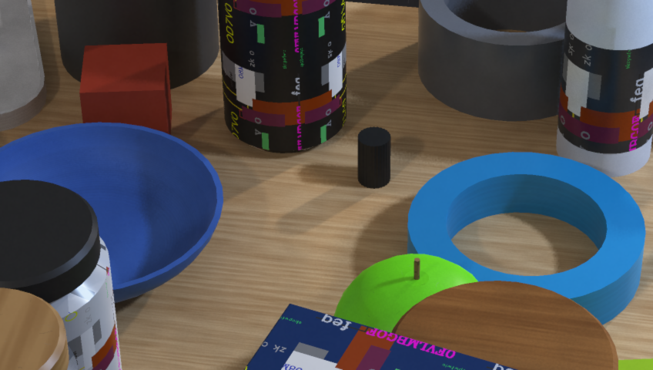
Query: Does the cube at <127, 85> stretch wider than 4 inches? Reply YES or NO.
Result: NO
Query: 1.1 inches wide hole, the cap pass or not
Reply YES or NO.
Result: YES
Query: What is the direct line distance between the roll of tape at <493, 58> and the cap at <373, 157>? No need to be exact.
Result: roughly 3 inches
